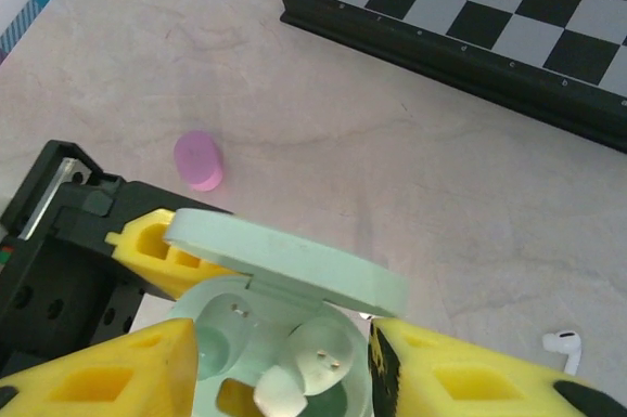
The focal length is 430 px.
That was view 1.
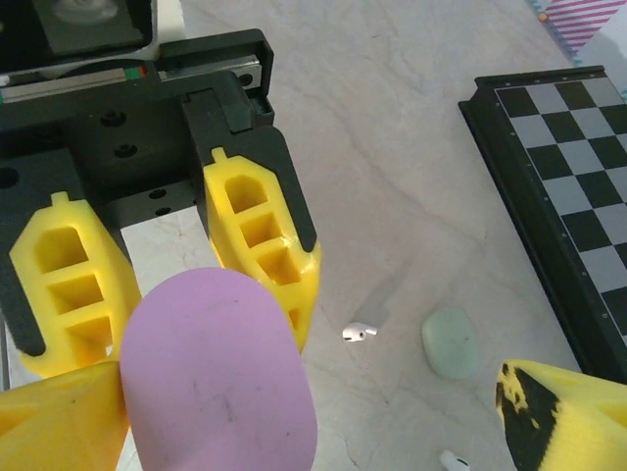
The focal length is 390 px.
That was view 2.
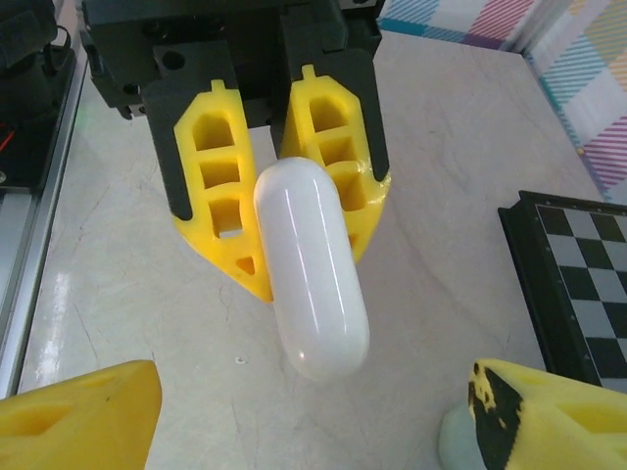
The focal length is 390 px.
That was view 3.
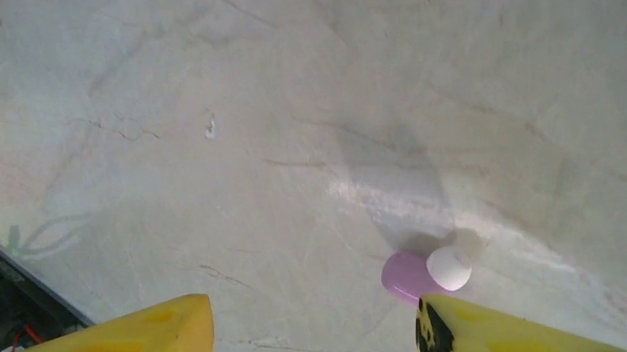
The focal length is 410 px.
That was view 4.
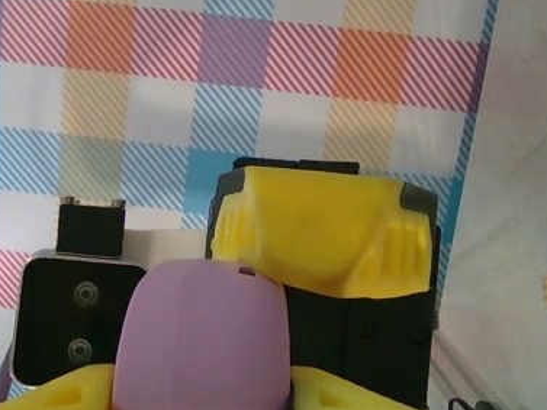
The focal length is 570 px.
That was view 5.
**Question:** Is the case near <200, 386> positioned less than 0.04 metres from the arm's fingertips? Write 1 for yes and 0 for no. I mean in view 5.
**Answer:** 1

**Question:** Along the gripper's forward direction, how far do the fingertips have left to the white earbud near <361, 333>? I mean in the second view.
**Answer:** 0.197 metres.

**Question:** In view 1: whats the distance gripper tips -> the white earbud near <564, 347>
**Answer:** 0.283 metres.

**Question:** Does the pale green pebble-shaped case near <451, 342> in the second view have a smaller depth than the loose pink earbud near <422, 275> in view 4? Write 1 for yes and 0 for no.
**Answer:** 0

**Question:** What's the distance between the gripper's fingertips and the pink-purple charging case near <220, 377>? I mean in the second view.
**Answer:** 0.023 metres.

